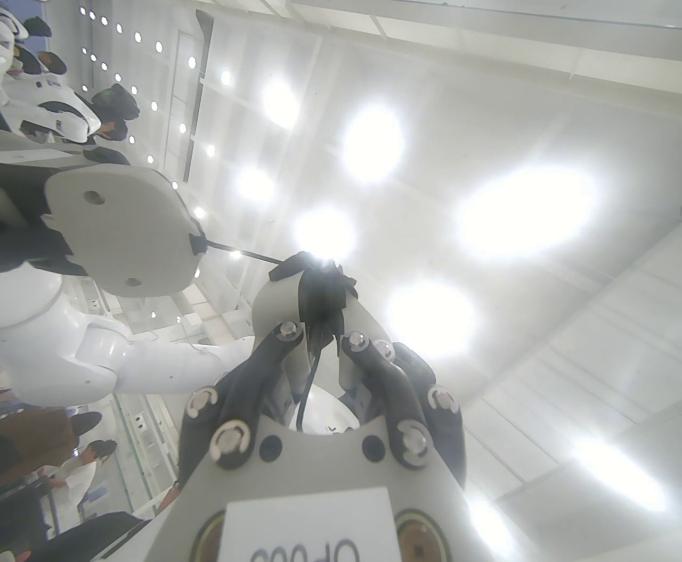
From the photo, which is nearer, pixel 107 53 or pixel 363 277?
pixel 363 277

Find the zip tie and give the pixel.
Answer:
[244,253]

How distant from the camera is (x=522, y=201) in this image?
3429mm

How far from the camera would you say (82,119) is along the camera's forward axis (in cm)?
132.9

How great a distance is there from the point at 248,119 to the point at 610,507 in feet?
28.112

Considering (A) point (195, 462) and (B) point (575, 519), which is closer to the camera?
(A) point (195, 462)

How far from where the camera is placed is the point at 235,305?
19.028 ft

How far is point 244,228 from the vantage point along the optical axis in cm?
524.3

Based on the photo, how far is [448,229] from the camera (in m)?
3.855

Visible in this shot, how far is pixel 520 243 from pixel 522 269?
41.3 centimetres

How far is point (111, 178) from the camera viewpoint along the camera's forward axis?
3.21 inches

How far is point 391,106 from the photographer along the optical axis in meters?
3.702

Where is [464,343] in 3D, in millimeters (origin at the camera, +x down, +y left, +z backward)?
(1148, -2453, -4267)

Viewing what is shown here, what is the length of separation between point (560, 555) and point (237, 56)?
391.34 inches

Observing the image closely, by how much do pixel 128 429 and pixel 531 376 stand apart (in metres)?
8.225

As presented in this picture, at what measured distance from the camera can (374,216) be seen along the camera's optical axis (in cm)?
418.2

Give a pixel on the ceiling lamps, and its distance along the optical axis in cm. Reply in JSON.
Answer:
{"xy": [373, 141], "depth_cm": 391.2}

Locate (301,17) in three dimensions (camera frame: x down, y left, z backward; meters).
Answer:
(-4.365, 0.433, -3.957)

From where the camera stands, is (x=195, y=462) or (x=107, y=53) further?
(x=107, y=53)
